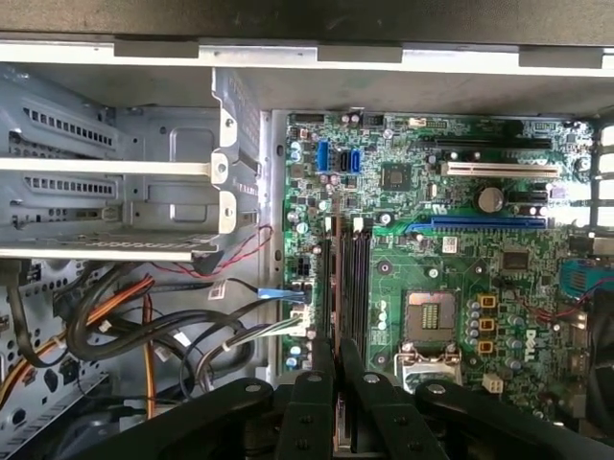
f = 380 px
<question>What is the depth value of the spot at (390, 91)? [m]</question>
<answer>~0.242 metres.</answer>
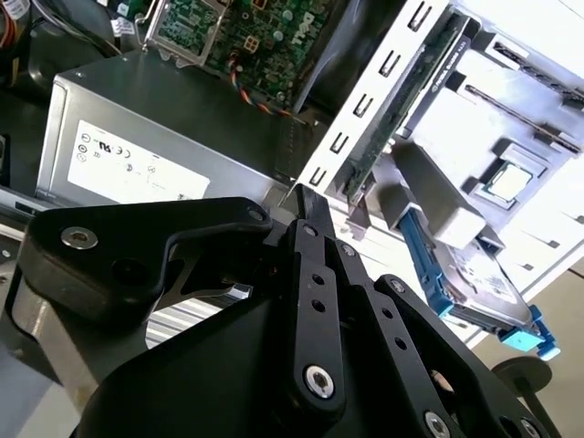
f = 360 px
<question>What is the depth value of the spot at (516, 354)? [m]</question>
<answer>~1.769 metres.</answer>
